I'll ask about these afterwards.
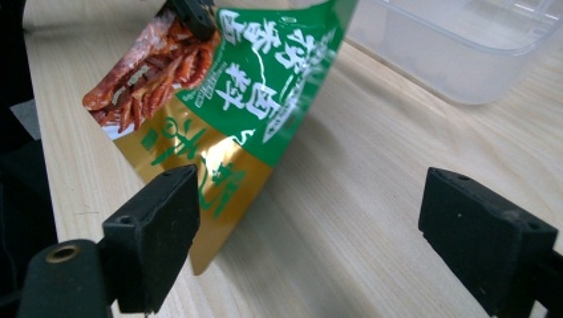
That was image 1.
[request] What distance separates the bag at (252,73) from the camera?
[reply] Roughly 17 cm.
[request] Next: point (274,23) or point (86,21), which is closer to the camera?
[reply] Point (274,23).
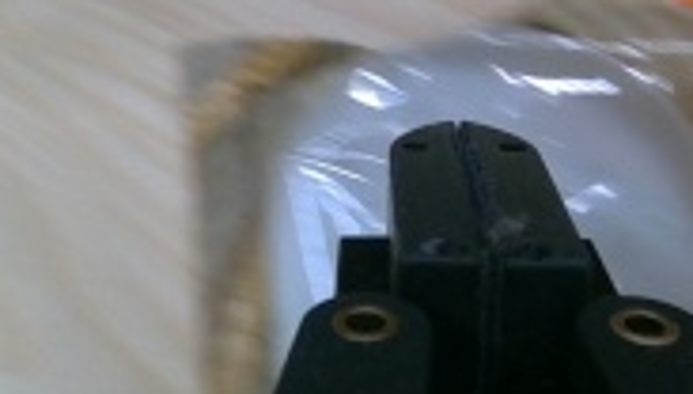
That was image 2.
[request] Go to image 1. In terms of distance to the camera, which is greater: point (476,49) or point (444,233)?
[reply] Point (476,49).
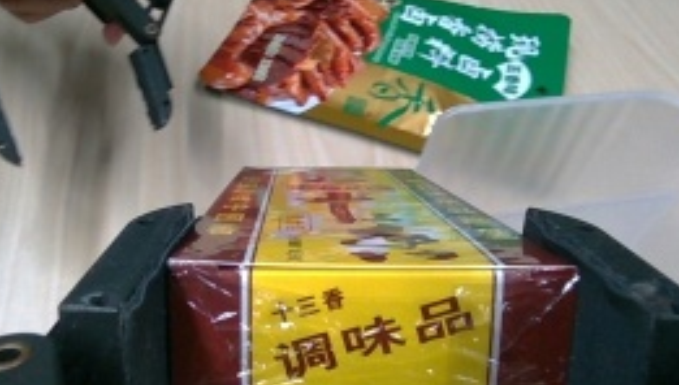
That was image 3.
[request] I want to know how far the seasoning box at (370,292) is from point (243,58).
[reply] Roughly 33 cm.
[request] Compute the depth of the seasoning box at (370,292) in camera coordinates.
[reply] Roughly 7 cm.
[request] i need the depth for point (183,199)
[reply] Roughly 31 cm.
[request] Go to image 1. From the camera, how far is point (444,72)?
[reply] Roughly 18 cm.
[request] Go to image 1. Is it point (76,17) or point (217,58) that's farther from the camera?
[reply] Point (76,17).
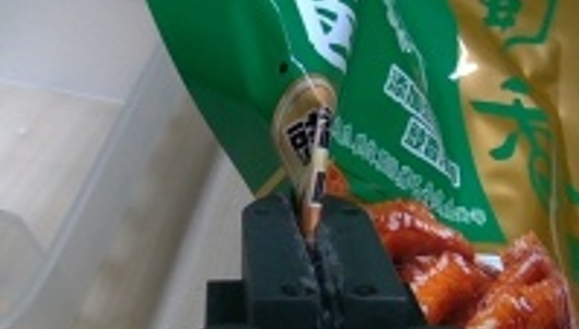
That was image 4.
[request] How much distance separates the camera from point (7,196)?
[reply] Roughly 26 cm.
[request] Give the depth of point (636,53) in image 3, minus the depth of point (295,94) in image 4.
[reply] 35 cm.
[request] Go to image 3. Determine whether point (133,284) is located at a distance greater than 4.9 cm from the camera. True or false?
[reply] True.
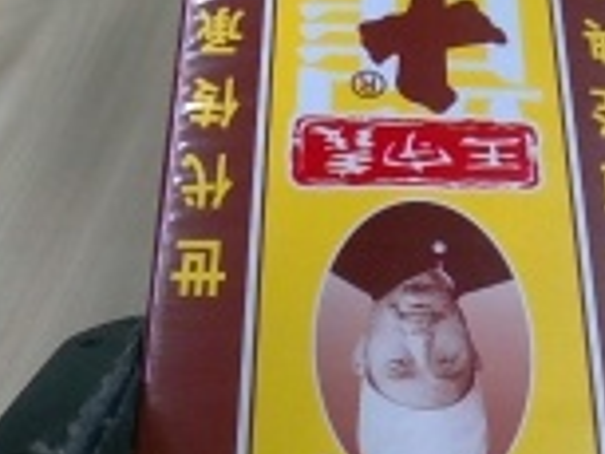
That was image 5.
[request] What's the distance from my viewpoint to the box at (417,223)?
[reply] Roughly 9 cm.
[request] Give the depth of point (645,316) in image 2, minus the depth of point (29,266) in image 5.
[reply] -16 cm.
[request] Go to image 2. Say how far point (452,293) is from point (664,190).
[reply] Roughly 12 cm.
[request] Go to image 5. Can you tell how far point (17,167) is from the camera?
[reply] Roughly 25 cm.
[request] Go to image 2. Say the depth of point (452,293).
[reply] Roughly 8 cm.
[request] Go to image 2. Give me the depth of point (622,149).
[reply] Roughly 18 cm.
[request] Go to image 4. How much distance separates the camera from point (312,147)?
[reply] Roughly 10 cm.
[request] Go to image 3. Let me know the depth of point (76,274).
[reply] Roughly 28 cm.
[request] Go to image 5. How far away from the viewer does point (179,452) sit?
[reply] Roughly 8 cm.
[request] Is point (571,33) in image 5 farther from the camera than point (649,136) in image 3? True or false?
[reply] False.
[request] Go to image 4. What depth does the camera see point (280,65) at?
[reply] Roughly 10 cm.
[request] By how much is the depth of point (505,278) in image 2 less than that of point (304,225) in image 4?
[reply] 2 cm.
